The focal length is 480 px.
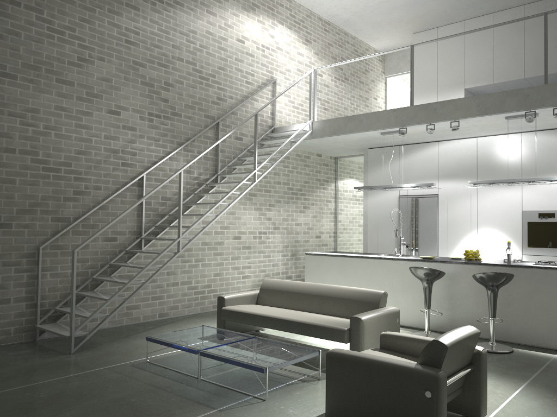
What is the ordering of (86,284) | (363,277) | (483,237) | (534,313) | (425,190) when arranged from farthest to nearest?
(425,190)
(483,237)
(363,277)
(86,284)
(534,313)

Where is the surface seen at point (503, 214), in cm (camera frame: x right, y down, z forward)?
(368, 9, 789)

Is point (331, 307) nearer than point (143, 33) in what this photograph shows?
Yes

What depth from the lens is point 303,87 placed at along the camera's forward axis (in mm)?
9957

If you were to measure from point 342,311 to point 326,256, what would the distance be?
2319 mm

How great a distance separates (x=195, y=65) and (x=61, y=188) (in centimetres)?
300

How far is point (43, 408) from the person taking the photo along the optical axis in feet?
12.1

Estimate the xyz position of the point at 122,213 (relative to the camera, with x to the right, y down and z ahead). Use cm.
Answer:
(-184, 6, 571)

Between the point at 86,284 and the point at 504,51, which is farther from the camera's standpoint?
the point at 504,51

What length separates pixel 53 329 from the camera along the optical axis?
18.2ft

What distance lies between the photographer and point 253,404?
3819 mm

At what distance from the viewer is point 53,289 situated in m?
5.98

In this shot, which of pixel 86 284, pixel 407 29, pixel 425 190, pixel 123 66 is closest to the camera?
pixel 86 284

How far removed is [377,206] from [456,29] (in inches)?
180

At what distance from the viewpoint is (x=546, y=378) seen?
4614mm

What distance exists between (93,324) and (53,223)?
1450 mm

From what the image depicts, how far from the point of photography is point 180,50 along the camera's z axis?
7551mm

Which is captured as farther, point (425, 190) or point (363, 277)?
point (425, 190)

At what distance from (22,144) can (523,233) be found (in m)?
7.30

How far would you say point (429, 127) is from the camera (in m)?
7.53

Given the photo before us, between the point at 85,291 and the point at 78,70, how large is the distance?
288 cm

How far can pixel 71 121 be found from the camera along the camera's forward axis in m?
6.19

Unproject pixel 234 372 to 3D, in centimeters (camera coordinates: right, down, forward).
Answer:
(-42, 158, 466)
